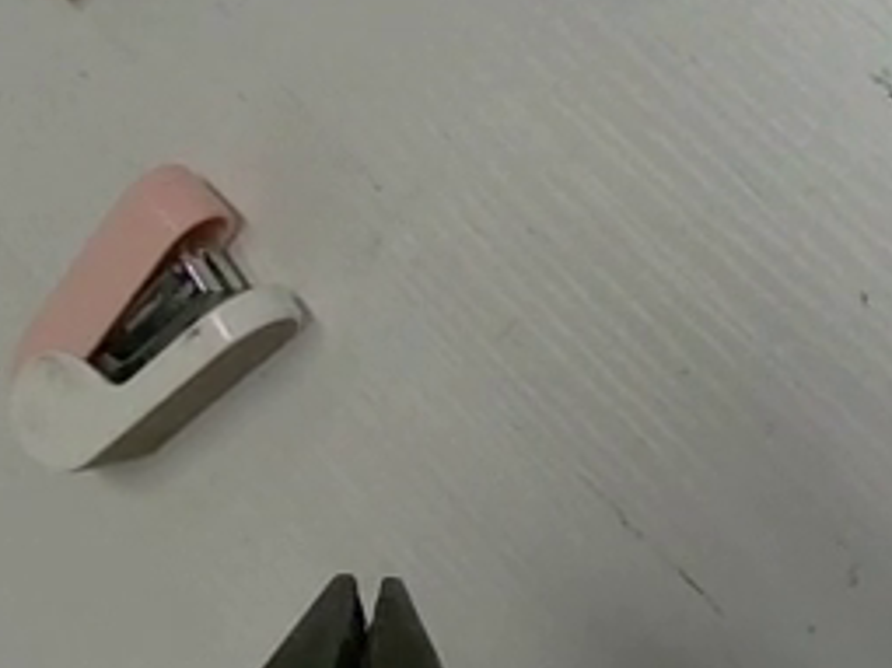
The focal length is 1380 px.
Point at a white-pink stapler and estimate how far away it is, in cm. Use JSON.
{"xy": [155, 327], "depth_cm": 28.6}
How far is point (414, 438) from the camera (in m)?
0.288
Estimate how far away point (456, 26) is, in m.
0.271
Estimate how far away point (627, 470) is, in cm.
27.0
